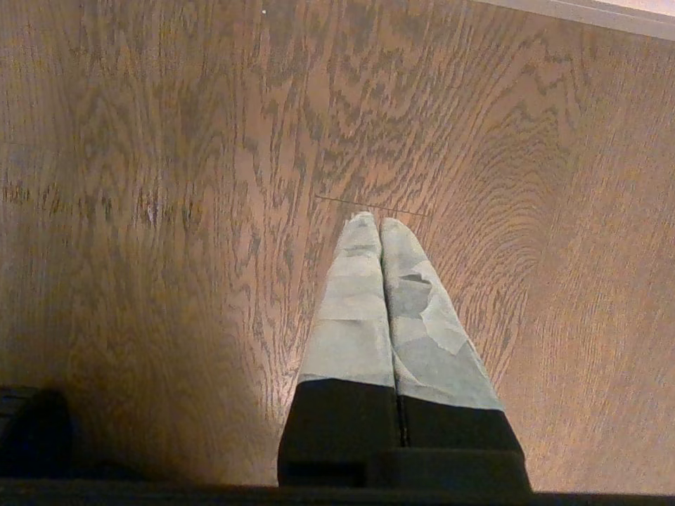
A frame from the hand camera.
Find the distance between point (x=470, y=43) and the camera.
It's 44.8cm away.
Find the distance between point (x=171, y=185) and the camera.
It's 48.5cm away.
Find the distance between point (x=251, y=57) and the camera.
It's 45.4cm away.
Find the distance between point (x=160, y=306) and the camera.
It's 51.9cm away.
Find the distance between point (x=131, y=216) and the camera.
It's 49.3cm away.
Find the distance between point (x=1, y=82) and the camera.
It's 46.0cm away.
